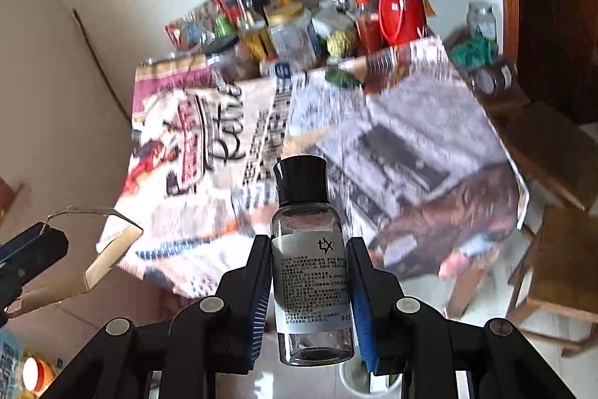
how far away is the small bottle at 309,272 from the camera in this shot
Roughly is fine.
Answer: 10 centimeters
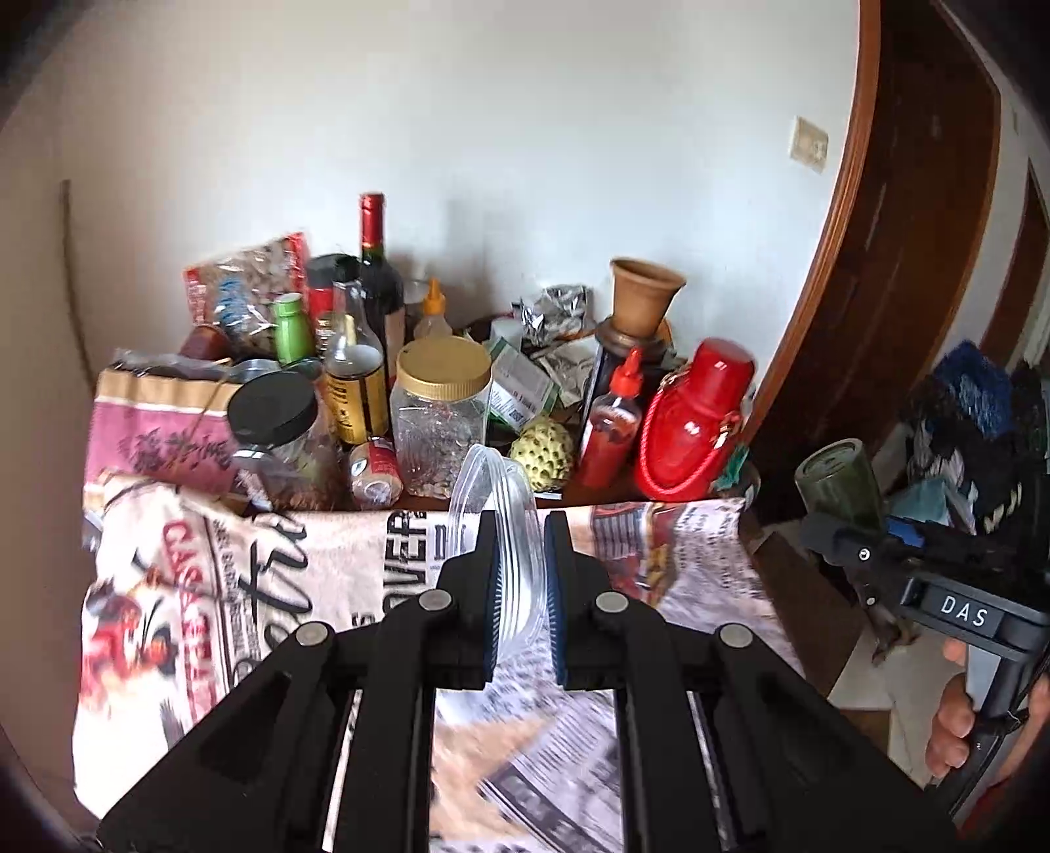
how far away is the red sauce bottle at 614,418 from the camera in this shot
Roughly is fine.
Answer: 42 centimeters
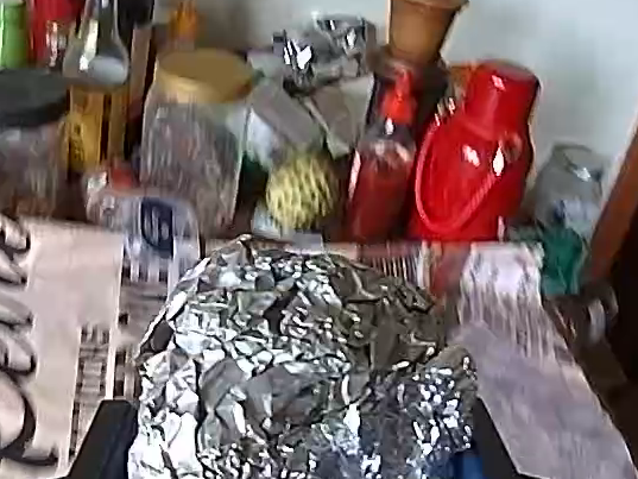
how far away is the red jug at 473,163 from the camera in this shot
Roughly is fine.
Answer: 64 centimeters
